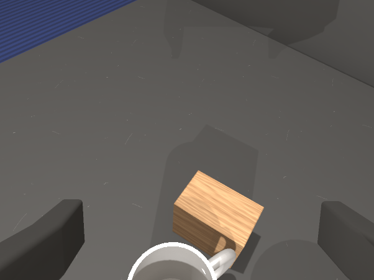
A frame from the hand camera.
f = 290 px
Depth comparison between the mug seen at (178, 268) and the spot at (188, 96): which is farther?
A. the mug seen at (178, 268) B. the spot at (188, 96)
B

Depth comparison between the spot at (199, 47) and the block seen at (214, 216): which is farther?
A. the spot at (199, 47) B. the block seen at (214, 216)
A

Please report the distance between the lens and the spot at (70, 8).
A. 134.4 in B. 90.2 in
B

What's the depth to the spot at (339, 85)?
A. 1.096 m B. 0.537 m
B

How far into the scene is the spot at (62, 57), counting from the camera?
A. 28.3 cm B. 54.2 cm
B

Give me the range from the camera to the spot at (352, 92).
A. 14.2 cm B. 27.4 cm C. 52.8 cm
C

